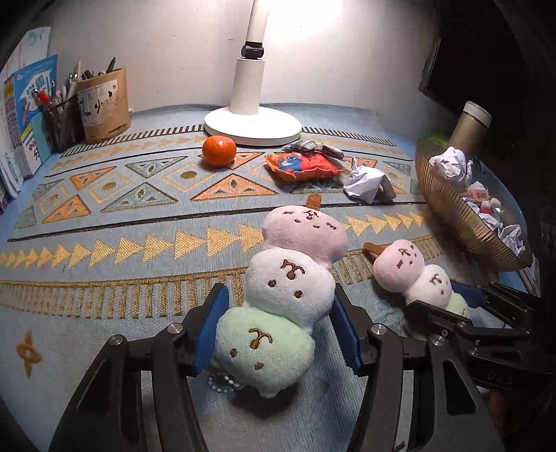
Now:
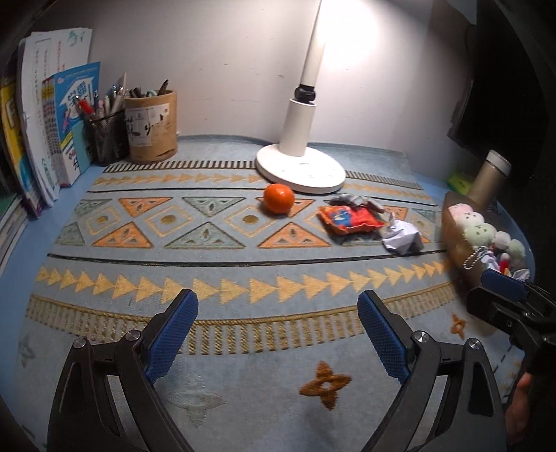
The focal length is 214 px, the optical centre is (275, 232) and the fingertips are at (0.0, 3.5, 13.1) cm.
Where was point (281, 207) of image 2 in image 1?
[220, 158]
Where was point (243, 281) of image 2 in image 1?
[169, 236]
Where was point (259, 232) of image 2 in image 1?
[195, 186]
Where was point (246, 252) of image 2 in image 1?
[177, 206]
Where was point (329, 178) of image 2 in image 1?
[282, 130]
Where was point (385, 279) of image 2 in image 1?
[347, 229]
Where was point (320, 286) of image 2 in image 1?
[259, 236]
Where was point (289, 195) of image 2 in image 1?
[229, 145]
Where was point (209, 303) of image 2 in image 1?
[131, 262]
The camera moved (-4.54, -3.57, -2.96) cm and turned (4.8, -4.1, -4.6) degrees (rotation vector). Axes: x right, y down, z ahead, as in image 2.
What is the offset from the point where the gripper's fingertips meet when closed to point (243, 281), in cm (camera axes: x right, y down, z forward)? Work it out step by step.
In image 1: (169, 236)
Lens distortion: too large to triangulate
Estimated depth ≈ 19.5 cm
Right of the camera ≈ -3.1 cm
Down from the camera ≈ 4.6 cm
From the fingertips = (right, down, depth) - fingertips = (-3.1, 4.6, 19.5) - (0.0, 3.5, 13.1) = (-3.1, 1.1, 6.4) cm
Between the fingers? no
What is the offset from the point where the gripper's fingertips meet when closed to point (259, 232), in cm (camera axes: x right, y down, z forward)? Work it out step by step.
In image 1: (195, 186)
Lens distortion: too large to triangulate
Estimated depth ≈ 24.3 cm
Right of the camera = (x - centre x) · depth / focal length = (259 - 275) · 24.3 / 214 = -1.8 cm
Down from the camera = (y - centre y) · depth / focal length = (232 - 232) · 24.3 / 214 = 0.0 cm
From the fingertips = (right, down, depth) - fingertips = (-1.8, 0.0, 24.3) - (0.0, 3.5, 13.1) = (-1.8, -3.5, 11.2) cm
Between the fingers? no
